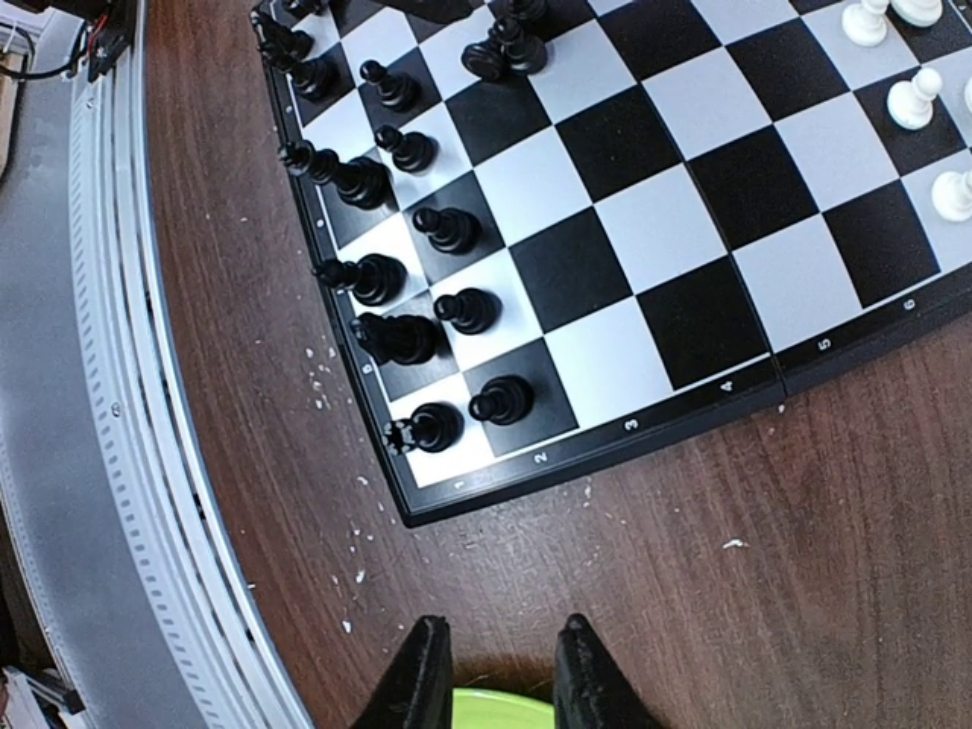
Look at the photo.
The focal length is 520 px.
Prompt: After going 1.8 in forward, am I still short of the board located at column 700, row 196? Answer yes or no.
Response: yes

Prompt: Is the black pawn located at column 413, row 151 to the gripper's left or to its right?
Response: left

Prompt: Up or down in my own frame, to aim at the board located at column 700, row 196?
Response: up

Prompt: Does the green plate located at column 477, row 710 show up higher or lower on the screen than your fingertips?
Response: lower

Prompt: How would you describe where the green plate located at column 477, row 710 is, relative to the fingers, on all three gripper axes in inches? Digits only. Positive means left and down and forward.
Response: 0.3, 5.0, 2.0

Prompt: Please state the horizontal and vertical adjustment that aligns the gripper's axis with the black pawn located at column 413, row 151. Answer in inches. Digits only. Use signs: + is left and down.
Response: 1.2, -3.4

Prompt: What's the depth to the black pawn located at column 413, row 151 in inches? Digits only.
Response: 6.8

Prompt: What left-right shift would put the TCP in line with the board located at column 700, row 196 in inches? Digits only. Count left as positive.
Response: -2.4

